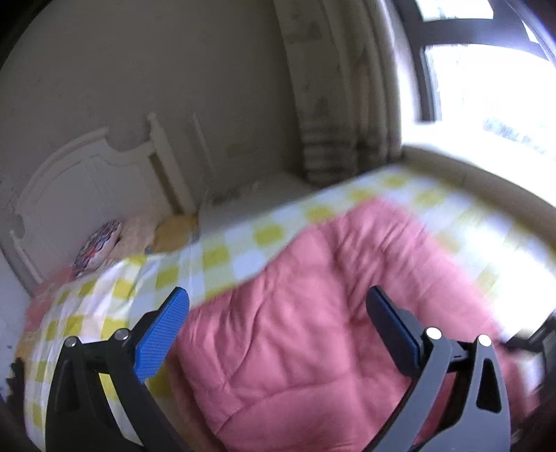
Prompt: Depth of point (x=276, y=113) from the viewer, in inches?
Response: 47.9

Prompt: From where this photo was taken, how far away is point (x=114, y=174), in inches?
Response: 41.7

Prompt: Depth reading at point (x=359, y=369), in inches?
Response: 7.0

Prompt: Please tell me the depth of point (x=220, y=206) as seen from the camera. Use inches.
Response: 43.9

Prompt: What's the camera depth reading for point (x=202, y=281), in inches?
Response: 15.4

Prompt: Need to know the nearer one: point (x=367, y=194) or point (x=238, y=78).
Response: point (x=367, y=194)

